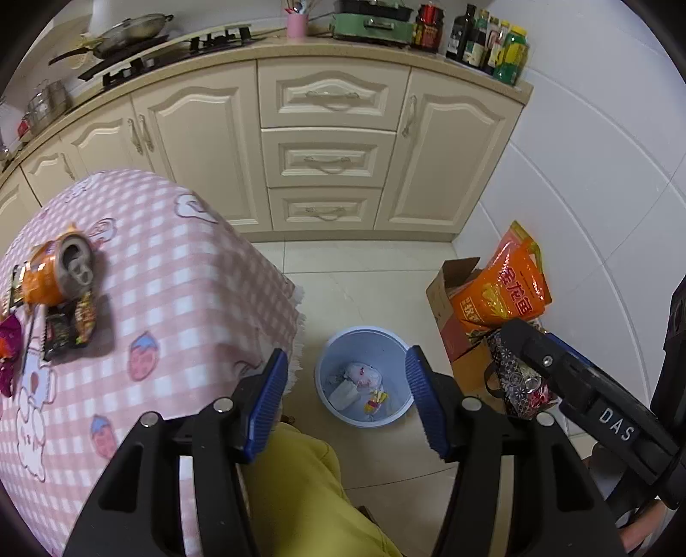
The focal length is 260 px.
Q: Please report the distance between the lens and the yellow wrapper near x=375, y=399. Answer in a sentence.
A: The camera sees the yellow wrapper near x=375, y=399 at a depth of 752 millimeters.
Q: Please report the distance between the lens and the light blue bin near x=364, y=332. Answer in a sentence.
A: The camera sees the light blue bin near x=364, y=332 at a depth of 651 millimeters.
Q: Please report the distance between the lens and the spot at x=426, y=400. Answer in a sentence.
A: The camera sees the spot at x=426, y=400 at a depth of 88 millimeters.
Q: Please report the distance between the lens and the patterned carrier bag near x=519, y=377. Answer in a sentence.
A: The camera sees the patterned carrier bag near x=519, y=377 at a depth of 562 millimeters.
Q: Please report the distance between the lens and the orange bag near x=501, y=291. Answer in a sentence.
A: The camera sees the orange bag near x=501, y=291 at a depth of 732 millimeters.
